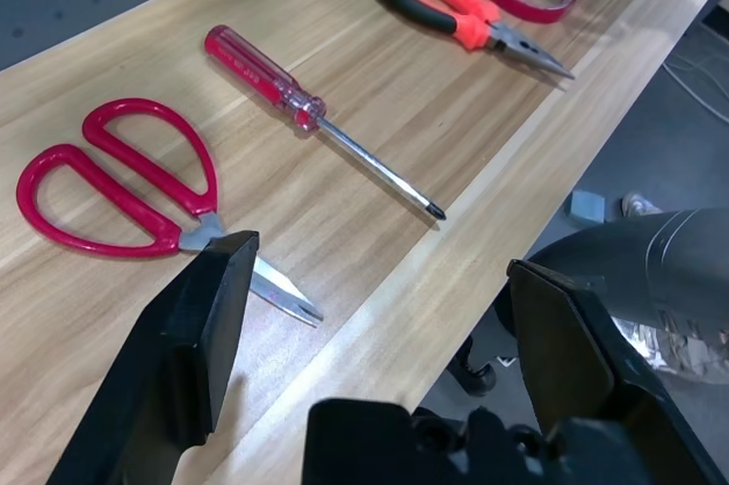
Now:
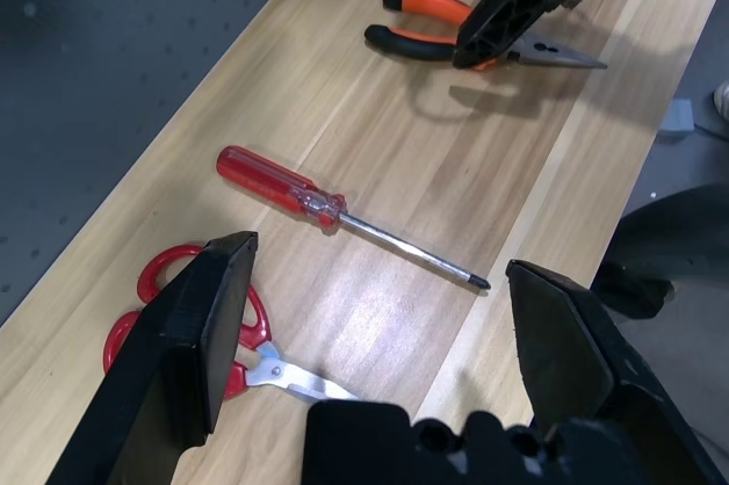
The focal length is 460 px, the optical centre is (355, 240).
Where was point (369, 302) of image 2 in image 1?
[325, 207]
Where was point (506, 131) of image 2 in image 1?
[481, 105]
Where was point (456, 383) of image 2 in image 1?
[394, 299]
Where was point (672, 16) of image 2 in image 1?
[627, 65]
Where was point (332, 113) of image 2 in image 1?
[329, 40]
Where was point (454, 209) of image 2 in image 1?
[423, 151]
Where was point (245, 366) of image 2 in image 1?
[182, 228]
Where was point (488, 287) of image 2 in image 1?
[443, 217]
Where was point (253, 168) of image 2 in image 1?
[244, 52]
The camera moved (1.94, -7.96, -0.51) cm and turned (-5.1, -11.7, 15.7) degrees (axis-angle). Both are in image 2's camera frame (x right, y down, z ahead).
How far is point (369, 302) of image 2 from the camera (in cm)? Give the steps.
Same point in image 1: (325, 207)
Lens distortion: small
With the camera's turn undone = (325, 207) rotated by (5.1, 11.7, -15.7) degrees = (405, 162)
Disparity in y = 162 − 302 = -140 px
Pixels from centre = 162 − 240 = -78 px
Depth = (focal length × move down − pixels from centre × move ahead) ÷ disparity = (460 × (-7.96) − (-78) × (-0.51)) ÷ (-140) = (-3661.6 − 39.78) ÷ (-140) = -3701.38 ÷ (-140) = 26.4 cm
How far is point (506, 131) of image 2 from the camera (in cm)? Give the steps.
Same point in image 1: (481, 105)
Lens distortion: small
With the camera's turn undone = (481, 105) rotated by (5.1, 11.7, -15.7) degrees = (541, 1)
Disparity in y = 1 − 131 = -130 px
Pixels from centre = 1 − 240 = -239 px
Depth = (focal length × move down − pixels from centre × move ahead) ÷ disparity = (460 × (-7.96) − (-239) × (-0.51)) ÷ (-130) = (-3661.6 − 121.89) ÷ (-130) = -3783.49 ÷ (-130) = 29.1 cm
